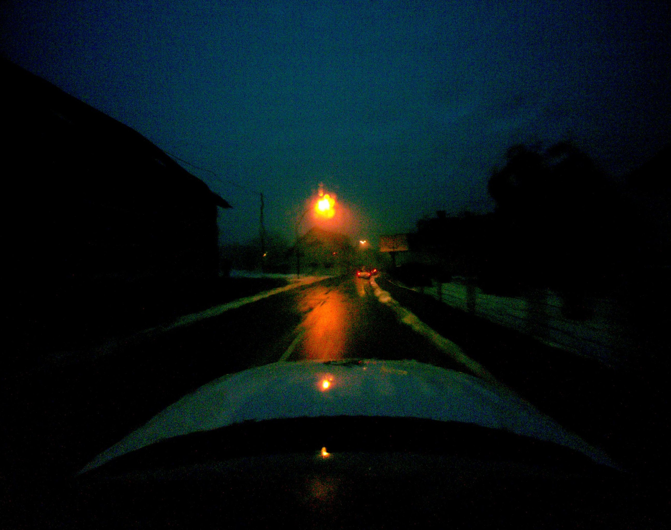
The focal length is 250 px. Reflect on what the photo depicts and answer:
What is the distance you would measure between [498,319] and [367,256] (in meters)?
19.6

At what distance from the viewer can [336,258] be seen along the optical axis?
51.1 m

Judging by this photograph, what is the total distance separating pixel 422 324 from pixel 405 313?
1.33 m

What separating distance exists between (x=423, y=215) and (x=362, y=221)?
5.87 m

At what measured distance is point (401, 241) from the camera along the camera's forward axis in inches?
978

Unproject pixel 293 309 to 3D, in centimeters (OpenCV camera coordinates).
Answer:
(-165, 162, 890)

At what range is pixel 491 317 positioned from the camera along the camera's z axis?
6335mm

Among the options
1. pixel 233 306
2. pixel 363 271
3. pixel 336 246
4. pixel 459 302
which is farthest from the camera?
pixel 336 246

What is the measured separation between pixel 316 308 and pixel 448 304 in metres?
4.69

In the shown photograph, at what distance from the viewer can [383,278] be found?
25.3 metres

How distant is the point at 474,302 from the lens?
23.4ft

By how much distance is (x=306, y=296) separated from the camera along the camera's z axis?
12.8 m

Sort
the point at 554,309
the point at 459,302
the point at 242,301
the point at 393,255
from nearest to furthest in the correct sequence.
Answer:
the point at 554,309, the point at 459,302, the point at 242,301, the point at 393,255

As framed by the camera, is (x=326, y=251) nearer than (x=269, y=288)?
No

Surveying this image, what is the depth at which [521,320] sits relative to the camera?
18.2ft

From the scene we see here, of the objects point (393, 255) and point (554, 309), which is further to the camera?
point (393, 255)

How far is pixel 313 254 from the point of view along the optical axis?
52118mm

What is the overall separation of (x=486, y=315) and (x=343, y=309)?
438 centimetres

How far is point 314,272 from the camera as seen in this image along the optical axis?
52.2m

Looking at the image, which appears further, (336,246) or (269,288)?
(336,246)

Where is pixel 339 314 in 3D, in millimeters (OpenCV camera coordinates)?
(-13, 1558, 7727)

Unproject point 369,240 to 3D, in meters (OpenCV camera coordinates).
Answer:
(3.00, -2.34, 25.52)

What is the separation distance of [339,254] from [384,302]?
133ft
